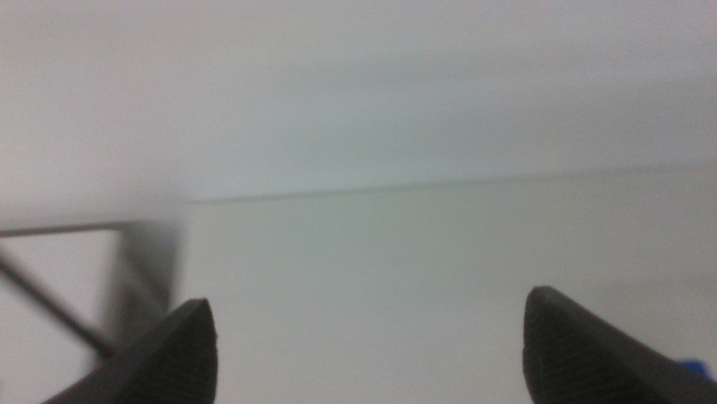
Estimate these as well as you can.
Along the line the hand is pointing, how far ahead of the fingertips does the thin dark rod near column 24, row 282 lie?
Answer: 29.4 cm more.
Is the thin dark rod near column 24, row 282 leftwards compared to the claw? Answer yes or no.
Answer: Yes.
